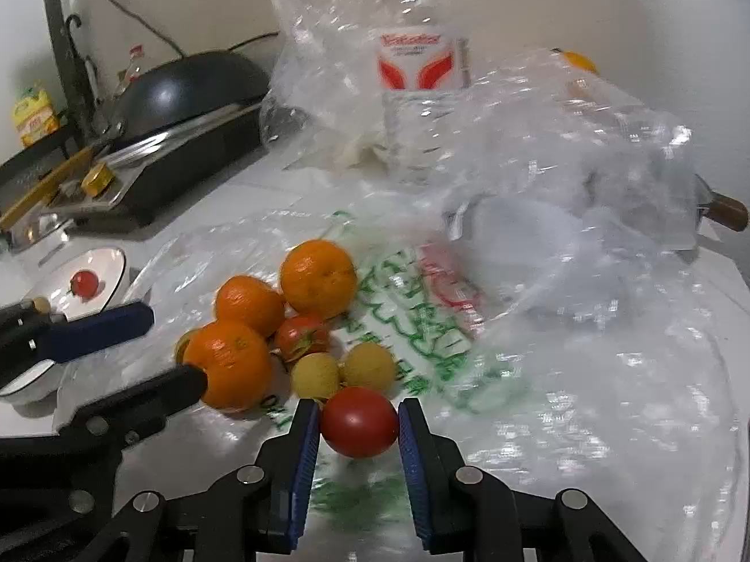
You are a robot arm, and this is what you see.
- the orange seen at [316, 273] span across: 40 millimeters.
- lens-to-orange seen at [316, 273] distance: 182 millimeters.
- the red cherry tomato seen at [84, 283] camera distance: 243 millimeters.
